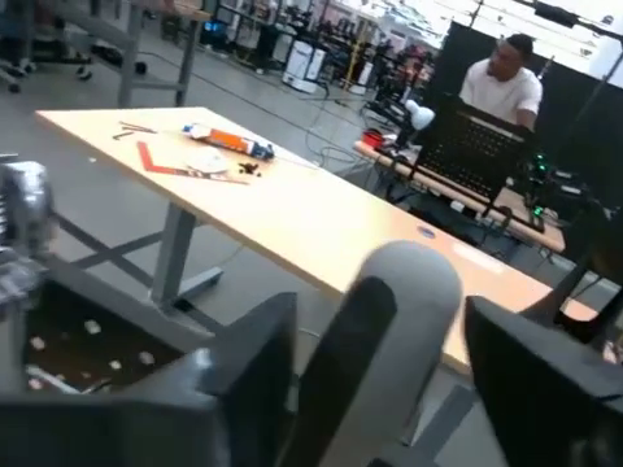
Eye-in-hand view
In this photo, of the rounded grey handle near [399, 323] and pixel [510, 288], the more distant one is pixel [510, 288].
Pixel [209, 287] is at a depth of 1.96 metres.
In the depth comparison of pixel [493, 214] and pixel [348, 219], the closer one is pixel [348, 219].
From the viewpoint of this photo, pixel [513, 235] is 2.05 metres away.
